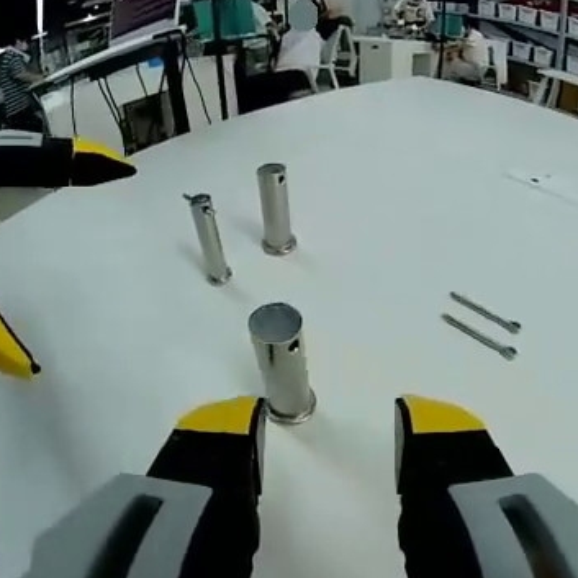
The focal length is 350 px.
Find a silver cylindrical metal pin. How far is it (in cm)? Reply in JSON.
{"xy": [277, 325], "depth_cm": 11.8}
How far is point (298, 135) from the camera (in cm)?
47.4
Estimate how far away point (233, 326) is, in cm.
19.9
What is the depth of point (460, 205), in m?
0.302
